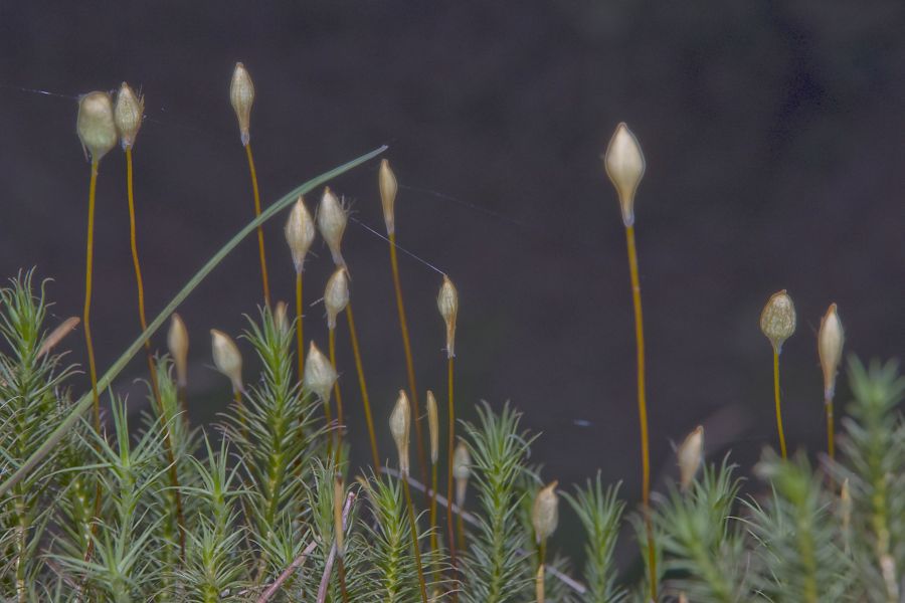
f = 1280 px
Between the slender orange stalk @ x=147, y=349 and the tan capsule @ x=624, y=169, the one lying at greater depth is the slender orange stalk.
